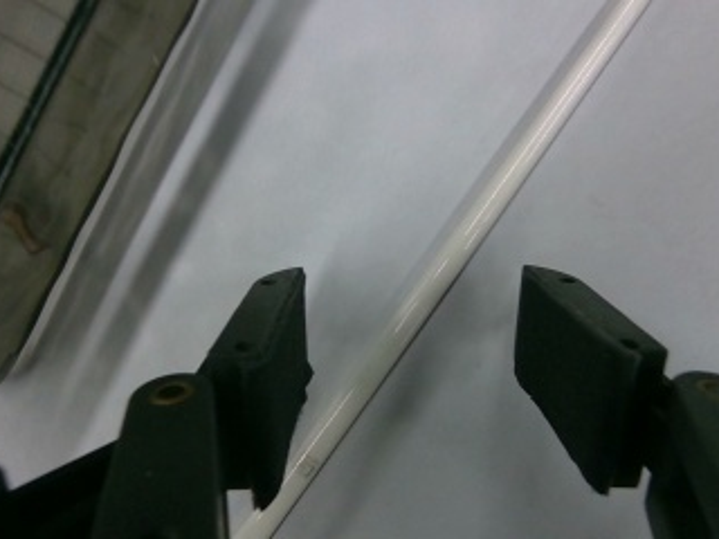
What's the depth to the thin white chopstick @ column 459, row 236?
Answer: 11.6 cm
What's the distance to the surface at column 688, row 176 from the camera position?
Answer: 11.1 cm
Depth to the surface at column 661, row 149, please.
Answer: 11.1 cm
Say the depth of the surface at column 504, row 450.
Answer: 11.9 cm
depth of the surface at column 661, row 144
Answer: 11.1 cm
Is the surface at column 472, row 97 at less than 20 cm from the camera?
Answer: Yes
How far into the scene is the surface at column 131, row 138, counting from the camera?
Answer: 11.6 cm
